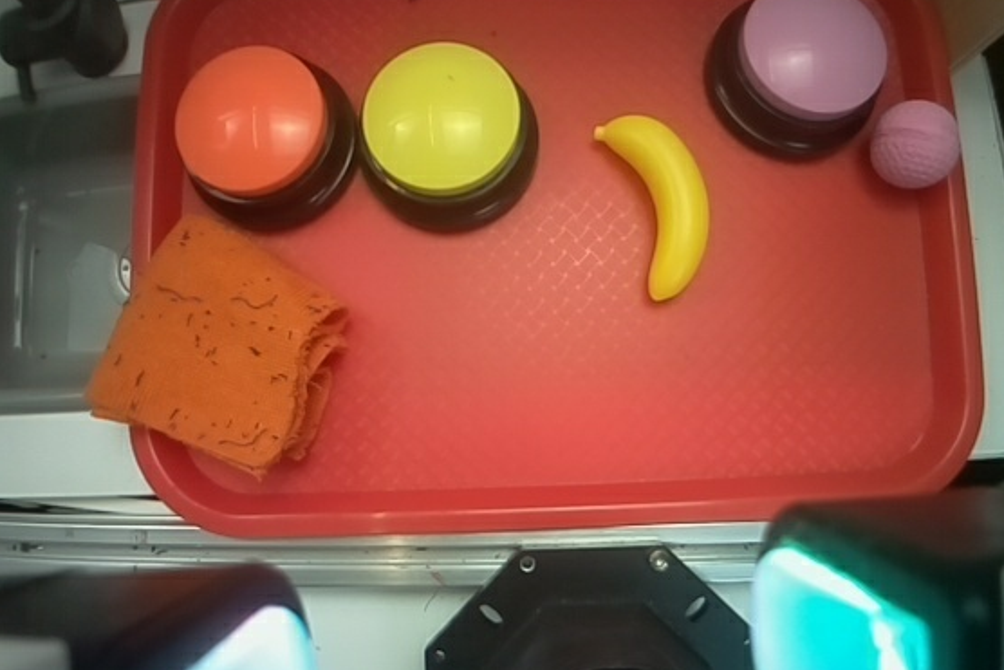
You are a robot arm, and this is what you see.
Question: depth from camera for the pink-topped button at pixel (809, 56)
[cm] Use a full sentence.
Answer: From where the picture was taken, the pink-topped button at pixel (809, 56) is about 26.1cm away.

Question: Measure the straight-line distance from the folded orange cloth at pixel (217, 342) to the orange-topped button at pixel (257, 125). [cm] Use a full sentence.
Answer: The straight-line distance between the folded orange cloth at pixel (217, 342) and the orange-topped button at pixel (257, 125) is 9.7cm.

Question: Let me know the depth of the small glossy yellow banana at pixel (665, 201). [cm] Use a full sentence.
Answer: The small glossy yellow banana at pixel (665, 201) lies at roughly 27.0cm from the camera.

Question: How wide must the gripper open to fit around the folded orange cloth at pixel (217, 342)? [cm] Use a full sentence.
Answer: In reality, the folded orange cloth at pixel (217, 342) is 9.8cm wide.

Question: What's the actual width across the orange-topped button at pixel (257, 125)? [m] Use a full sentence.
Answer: The estimated width of the orange-topped button at pixel (257, 125) is 0.071m.

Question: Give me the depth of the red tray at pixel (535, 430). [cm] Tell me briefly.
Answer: The red tray at pixel (535, 430) sits 28.5cm from the camera.

